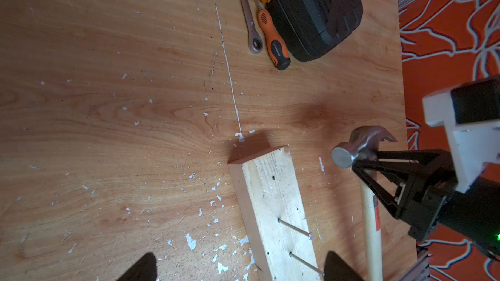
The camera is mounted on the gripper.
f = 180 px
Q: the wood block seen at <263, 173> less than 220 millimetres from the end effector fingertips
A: yes
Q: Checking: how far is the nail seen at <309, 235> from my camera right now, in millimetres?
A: about 194 millimetres
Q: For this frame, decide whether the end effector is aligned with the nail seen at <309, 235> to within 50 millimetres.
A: no
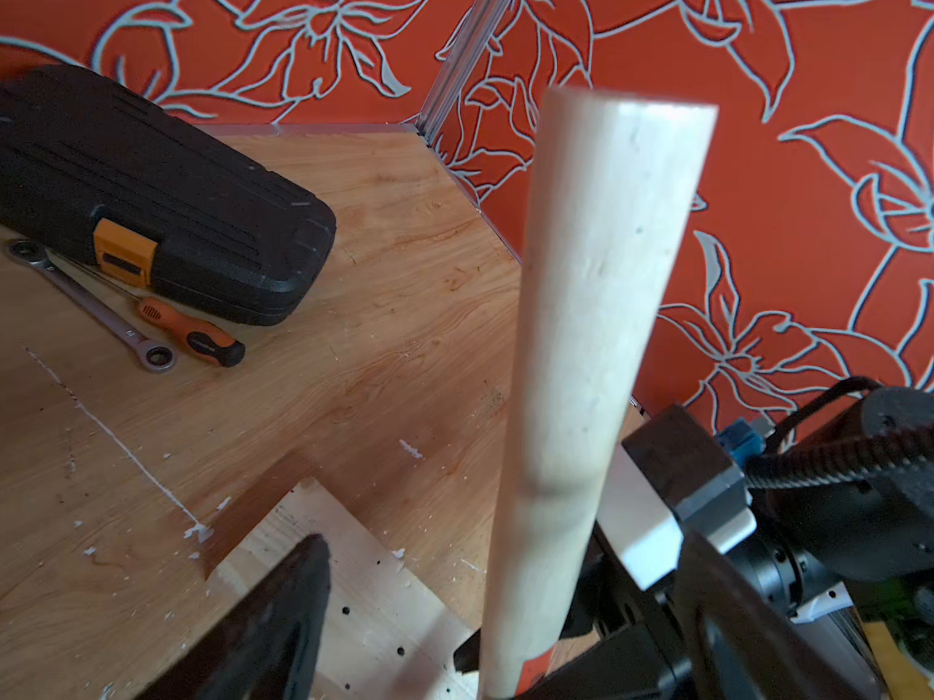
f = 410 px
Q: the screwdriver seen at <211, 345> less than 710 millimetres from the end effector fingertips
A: yes
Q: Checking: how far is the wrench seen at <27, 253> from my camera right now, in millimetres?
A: about 320 millimetres
